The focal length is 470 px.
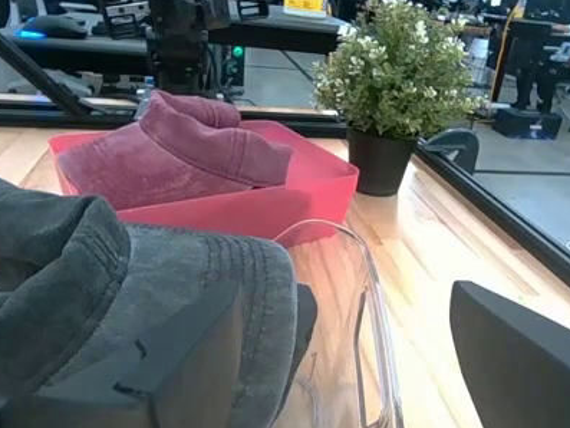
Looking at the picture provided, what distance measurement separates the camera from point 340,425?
0.271m

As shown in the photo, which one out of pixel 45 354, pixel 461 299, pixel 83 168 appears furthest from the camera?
pixel 83 168

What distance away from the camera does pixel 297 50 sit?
1.052m

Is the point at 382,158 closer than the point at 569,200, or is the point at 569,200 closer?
the point at 382,158

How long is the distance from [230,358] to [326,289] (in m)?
0.305

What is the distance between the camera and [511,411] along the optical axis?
0.255ft

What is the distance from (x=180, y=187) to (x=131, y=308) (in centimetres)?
21.7

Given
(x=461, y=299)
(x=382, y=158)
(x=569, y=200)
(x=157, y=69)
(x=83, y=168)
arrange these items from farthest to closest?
(x=569, y=200) → (x=157, y=69) → (x=382, y=158) → (x=83, y=168) → (x=461, y=299)

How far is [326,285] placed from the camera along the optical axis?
0.397 meters

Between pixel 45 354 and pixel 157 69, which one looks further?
pixel 157 69

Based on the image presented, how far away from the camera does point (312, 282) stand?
399 millimetres

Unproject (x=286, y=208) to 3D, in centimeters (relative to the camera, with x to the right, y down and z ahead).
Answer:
(0.2, -0.4, 41.7)

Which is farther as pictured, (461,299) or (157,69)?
(157,69)

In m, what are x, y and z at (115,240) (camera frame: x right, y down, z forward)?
(-0.073, 0.012, 0.204)

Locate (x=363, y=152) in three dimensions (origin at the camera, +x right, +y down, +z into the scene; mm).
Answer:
(95, -72, 551)

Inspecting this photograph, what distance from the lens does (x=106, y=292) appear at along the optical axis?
0.185 meters

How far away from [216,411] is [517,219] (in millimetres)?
516

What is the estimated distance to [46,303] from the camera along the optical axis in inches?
6.60

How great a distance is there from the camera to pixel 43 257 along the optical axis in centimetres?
19.0

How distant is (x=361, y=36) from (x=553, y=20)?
16.728 feet

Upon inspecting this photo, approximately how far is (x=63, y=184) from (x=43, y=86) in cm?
35.1

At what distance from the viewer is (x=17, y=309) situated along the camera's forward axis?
0.161m

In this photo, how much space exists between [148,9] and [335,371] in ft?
1.431
